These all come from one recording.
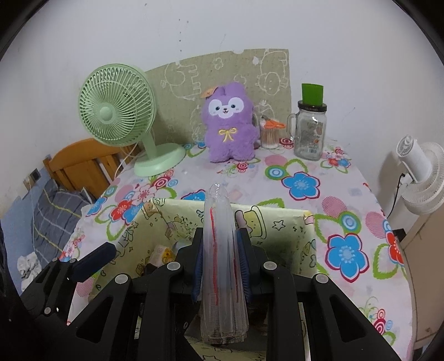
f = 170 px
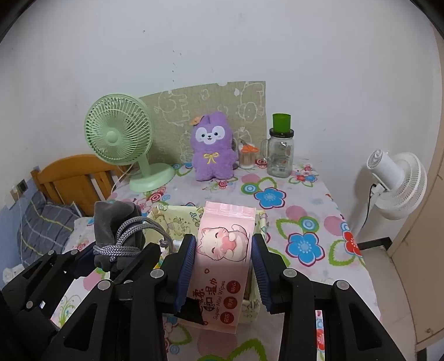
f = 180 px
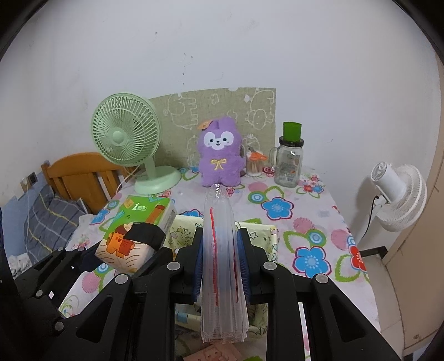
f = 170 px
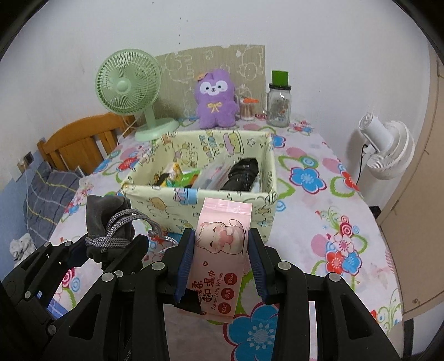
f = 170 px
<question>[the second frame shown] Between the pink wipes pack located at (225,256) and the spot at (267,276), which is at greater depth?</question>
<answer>pink wipes pack located at (225,256)</answer>
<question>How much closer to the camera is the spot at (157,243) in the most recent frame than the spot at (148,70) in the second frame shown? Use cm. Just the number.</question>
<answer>26.8</answer>
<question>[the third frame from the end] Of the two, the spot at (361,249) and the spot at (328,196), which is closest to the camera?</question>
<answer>spot at (328,196)</answer>
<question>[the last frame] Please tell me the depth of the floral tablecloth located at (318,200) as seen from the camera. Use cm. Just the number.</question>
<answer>27.9</answer>
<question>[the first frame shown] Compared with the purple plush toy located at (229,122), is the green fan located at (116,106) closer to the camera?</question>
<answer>Yes</answer>
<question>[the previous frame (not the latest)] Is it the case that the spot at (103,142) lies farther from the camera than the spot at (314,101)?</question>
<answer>No</answer>
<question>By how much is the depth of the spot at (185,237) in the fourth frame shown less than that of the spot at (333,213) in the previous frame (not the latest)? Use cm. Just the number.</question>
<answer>26.7</answer>
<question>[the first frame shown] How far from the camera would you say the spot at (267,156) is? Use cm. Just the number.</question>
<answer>43.0</answer>
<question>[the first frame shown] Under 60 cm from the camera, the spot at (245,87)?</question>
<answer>Yes</answer>
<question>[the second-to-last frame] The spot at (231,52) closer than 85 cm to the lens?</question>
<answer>Yes</answer>
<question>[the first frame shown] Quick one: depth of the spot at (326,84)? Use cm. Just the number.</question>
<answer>36.6</answer>
